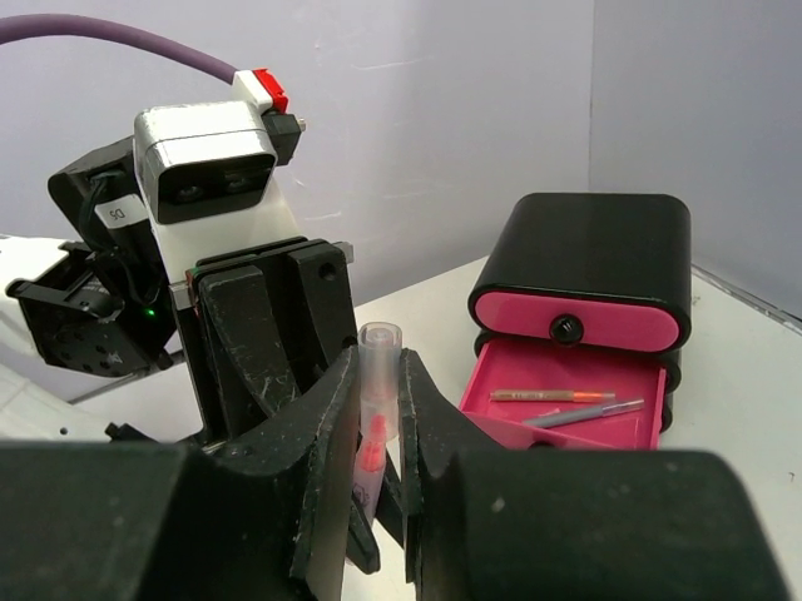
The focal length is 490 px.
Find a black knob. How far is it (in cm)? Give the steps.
Location: (567, 331)
Opposite edges: (550, 329), (583, 329)
Apparent span = 583 - 550 = 33 px
Real span: about 2.8 cm
Depth = focal length * real span / apparent span = 490 * 2.8 / 33 = 41.6 cm
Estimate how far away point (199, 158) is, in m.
0.158
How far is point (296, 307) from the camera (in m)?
0.211
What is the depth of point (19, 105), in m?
0.547
